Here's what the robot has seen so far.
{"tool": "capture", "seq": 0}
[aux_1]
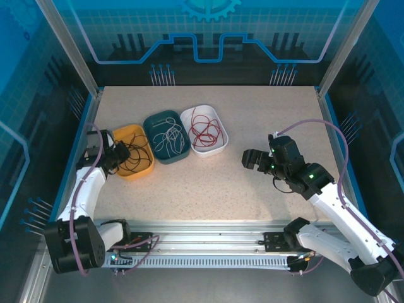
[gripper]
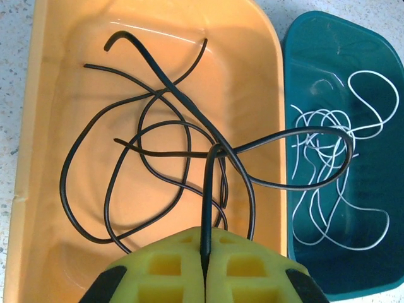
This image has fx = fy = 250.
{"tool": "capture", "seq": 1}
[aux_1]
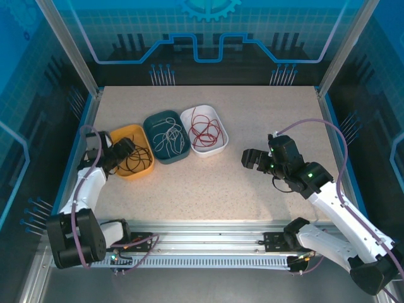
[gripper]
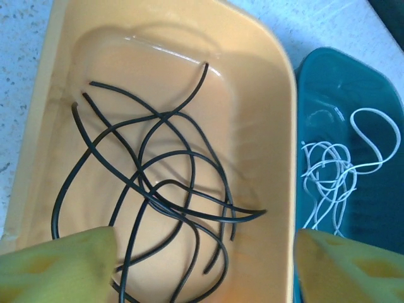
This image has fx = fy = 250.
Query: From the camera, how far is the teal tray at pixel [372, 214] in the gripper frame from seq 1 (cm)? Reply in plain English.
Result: From the lens, the teal tray at pixel [372, 214] in the gripper frame from seq 1 is about 27.2 cm away.
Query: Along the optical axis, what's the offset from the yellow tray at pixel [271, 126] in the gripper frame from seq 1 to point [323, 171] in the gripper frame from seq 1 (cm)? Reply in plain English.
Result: The distance from the camera to point [323, 171] in the gripper frame from seq 1 minus the distance to the yellow tray at pixel [271, 126] in the gripper frame from seq 1 comes out to 8.7 cm.
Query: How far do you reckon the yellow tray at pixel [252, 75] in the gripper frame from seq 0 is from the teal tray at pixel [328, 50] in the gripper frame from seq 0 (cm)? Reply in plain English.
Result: The direct distance between the yellow tray at pixel [252, 75] in the gripper frame from seq 0 and the teal tray at pixel [328, 50] in the gripper frame from seq 0 works out to 11.4 cm.
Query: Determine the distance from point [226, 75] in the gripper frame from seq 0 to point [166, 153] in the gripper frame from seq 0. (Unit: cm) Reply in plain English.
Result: Measured point to point, point [226, 75] in the gripper frame from seq 0 and point [166, 153] in the gripper frame from seq 0 are 9.7 cm apart.
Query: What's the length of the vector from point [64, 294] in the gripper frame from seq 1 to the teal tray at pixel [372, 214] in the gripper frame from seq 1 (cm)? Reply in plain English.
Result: A string stretched from point [64, 294] in the gripper frame from seq 1 to the teal tray at pixel [372, 214] in the gripper frame from seq 1 would measure 31.0 cm.
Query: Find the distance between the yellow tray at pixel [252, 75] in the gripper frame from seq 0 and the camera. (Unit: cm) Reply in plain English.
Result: The camera sees the yellow tray at pixel [252, 75] in the gripper frame from seq 0 at a depth of 21.4 cm.
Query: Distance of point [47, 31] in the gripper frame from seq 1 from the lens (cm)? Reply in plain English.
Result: From the lens, point [47, 31] in the gripper frame from seq 1 is about 11.1 cm away.
